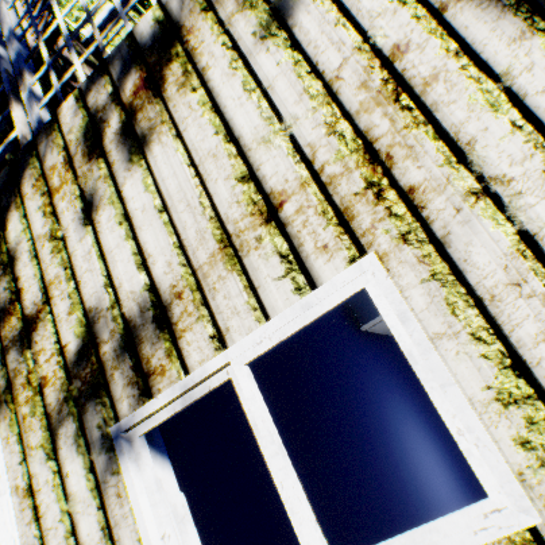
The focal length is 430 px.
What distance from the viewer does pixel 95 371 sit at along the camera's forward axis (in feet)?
7.73

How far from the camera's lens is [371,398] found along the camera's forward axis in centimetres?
893

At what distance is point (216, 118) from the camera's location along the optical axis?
2249 mm

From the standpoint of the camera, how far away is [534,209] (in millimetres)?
1448

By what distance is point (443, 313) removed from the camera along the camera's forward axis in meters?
1.53

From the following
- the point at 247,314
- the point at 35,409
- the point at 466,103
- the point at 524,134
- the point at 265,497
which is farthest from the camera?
the point at 265,497

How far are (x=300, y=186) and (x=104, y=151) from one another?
138 centimetres

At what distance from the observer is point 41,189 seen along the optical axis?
2.90 meters

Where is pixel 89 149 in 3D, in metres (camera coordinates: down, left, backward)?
(-0.76, 1.12, -2.72)

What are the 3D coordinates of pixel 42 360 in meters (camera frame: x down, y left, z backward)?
(0.53, 1.35, -2.59)

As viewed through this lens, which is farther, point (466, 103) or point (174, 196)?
point (174, 196)

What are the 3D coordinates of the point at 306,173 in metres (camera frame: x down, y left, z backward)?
(-0.44, -0.16, -1.92)

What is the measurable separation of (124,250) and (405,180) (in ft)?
5.03

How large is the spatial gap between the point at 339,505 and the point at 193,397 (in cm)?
435

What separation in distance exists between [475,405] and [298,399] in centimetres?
504

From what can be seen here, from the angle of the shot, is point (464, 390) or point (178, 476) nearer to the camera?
point (464, 390)

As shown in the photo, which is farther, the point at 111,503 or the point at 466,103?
the point at 111,503

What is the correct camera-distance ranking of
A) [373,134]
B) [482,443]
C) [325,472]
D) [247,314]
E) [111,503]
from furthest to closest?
[325,472], [111,503], [247,314], [373,134], [482,443]

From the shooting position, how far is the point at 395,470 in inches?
304

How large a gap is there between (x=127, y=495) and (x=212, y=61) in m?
2.25

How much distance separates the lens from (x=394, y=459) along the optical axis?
7970mm

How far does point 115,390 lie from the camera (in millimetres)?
2256

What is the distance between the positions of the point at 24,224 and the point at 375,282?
2417 mm
